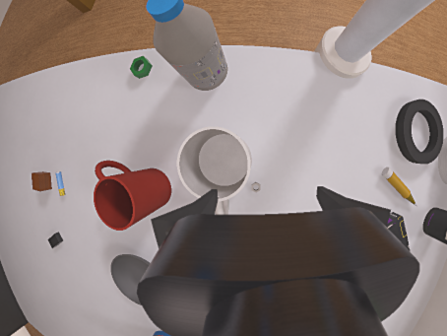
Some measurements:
From the lens, the point at (34, 98) is about 36.9 cm away.
From the lens, the nut seen at (138, 64) is about 30.8 cm away.
From the lens, the bottle seen at (187, 40) is about 16.4 cm away.
From the lens, the mug seen at (215, 163) is about 30.5 cm away.
From the lens, the bowl seen at (128, 274) is about 35.2 cm away.
From the lens, the point at (95, 325) is about 41.1 cm away.
The depth of the marker seen at (398, 184) is 25.1 cm.
The range from the camera to the point at (277, 170) is 29.6 cm.
